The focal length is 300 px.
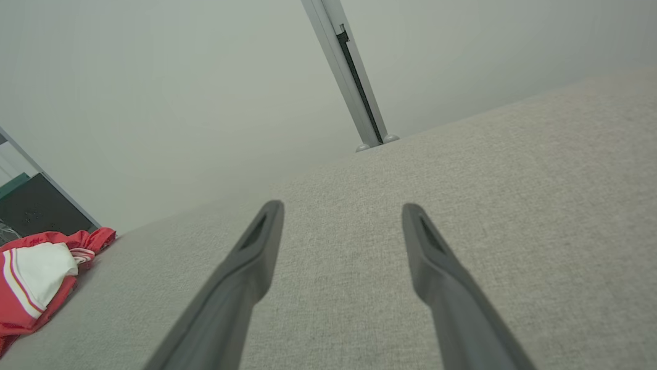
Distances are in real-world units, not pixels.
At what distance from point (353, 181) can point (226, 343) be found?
29.9 centimetres

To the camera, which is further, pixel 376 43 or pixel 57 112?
pixel 57 112

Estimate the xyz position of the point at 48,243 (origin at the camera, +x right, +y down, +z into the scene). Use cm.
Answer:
(-46.6, 9.8, 50.8)

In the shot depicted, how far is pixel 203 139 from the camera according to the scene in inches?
31.29

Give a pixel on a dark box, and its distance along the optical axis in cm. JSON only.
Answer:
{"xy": [39, 210], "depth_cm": 171.7}

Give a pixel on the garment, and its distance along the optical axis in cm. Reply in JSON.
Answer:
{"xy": [21, 284], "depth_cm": 42.3}

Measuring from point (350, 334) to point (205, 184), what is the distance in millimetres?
781

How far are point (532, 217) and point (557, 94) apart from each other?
0.738ft

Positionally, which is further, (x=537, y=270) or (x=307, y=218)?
(x=307, y=218)

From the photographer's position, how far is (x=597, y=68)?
54.9 cm

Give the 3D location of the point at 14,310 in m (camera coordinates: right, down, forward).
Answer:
(-0.423, 0.168, 0.401)

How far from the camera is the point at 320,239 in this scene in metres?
0.286

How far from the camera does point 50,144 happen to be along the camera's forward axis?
35.15 inches

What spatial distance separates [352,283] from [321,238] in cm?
6.9

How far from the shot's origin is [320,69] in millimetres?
651

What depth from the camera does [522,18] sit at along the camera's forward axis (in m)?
0.535

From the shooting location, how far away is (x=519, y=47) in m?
0.562

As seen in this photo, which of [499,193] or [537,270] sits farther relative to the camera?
[499,193]

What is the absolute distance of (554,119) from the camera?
0.955 ft
